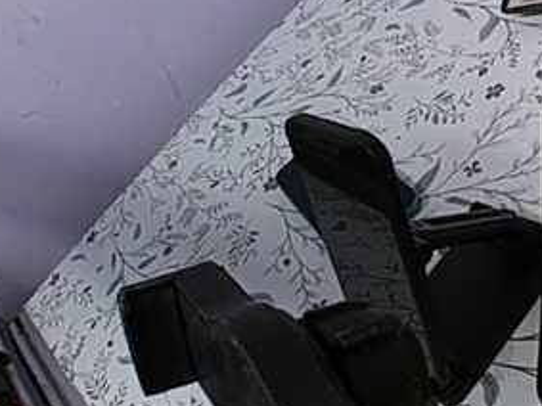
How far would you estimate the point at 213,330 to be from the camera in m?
0.106

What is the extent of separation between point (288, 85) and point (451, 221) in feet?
1.257

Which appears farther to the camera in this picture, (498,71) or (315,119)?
(498,71)

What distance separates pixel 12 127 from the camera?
2.390ft

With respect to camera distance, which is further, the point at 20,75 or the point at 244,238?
the point at 20,75

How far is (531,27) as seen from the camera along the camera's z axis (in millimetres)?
493

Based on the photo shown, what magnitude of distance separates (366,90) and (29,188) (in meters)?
0.427

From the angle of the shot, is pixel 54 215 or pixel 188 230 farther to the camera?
pixel 54 215

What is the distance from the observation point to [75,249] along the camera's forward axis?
2.336ft

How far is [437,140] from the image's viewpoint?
475 millimetres

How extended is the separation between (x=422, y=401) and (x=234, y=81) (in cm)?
69.3

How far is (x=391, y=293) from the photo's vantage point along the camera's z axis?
0.299 meters

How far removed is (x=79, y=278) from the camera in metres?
0.667

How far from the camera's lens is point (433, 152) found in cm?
46.9

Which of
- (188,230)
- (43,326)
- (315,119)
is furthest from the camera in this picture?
(43,326)

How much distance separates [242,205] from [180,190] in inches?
4.31

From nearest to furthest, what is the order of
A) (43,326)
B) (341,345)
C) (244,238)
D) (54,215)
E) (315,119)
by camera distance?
(341,345) < (315,119) < (244,238) < (43,326) < (54,215)

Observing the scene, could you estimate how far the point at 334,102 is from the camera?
1.965 feet

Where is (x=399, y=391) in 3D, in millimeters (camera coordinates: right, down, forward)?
(20, 31, 101)

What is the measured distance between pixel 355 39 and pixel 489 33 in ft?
0.554

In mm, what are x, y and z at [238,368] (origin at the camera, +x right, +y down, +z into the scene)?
(-5, 26, 99)

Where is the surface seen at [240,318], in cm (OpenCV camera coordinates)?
(-0.5, 1.8, 10.2)

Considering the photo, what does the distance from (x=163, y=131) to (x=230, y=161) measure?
22.6 cm
